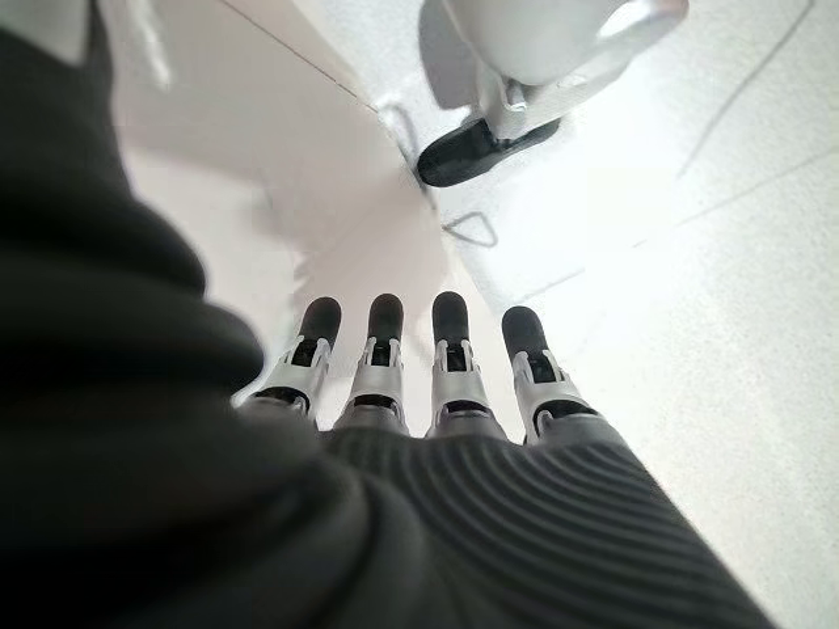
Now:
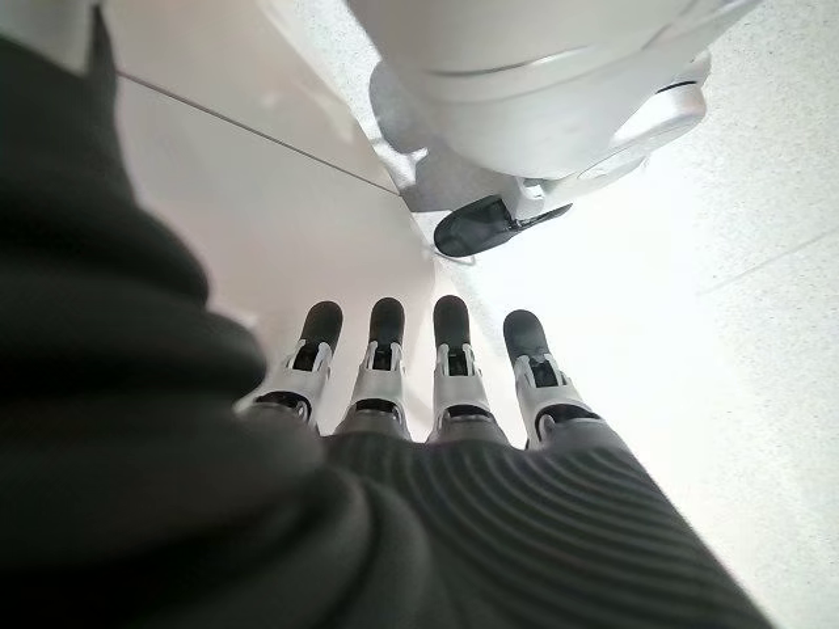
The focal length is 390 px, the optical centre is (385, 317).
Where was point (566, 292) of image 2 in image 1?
[549, 220]
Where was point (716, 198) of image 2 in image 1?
[707, 117]
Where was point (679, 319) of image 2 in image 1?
[663, 246]
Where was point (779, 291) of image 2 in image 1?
[767, 217]
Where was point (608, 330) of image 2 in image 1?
[590, 259]
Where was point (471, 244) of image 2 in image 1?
[451, 168]
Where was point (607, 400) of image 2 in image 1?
[585, 330]
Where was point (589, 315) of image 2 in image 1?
[570, 243]
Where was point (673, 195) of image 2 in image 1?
[662, 115]
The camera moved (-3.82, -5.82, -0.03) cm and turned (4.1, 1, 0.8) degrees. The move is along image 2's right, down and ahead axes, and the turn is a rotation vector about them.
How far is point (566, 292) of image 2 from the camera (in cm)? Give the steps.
Same point in image 1: (549, 220)
Lens distortion: small
Without the rotation = (549, 220) rotated by (-4.1, -1, -0.8) degrees = (537, 248)
Shift in y = 248 - 292 = -44 px
Pixels from centre = 248 - 317 = -69 px
Depth = (focal length · move down - pixels from centre · move ahead) / shift = (390 · (-5.82) - (-69) · (-0.03)) / (-44) = (-2269.8 - 2.07) / (-44) = -2271.87 / (-44) = 51.6 cm
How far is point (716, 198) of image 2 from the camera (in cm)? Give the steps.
Same point in image 1: (707, 117)
Lens distortion: small
Without the rotation = (707, 117) rotated by (-4.1, -1, -0.8) degrees = (683, 149)
Shift in y = 149 - 198 = -49 px
Pixels from centre = 149 - 317 = -168 px
Depth = (focal length · move down - pixels from centre · move ahead) / shift = (390 · (-5.82) - (-168) · (-0.03)) / (-49) = (-2269.8 - 5.04) / (-49) = -2274.84 / (-49) = 46.4 cm
